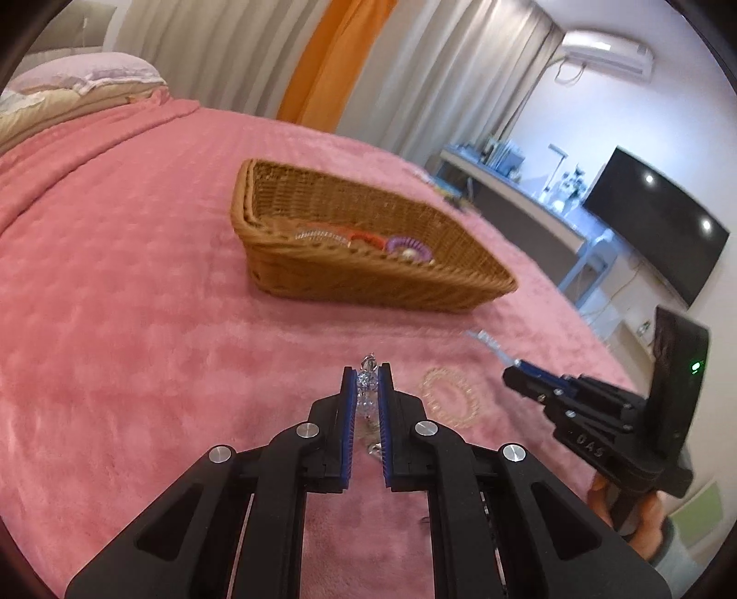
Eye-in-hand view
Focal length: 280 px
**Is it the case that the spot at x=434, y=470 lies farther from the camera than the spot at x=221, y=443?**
no

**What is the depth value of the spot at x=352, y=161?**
75.4 centimetres

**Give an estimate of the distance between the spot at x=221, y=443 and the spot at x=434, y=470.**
10.4 centimetres

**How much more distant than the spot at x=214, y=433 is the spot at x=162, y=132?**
32.4 centimetres

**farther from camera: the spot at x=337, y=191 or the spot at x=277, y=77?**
the spot at x=277, y=77

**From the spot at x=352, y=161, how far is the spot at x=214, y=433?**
80.1 centimetres

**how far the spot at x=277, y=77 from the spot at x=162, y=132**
132.7 centimetres

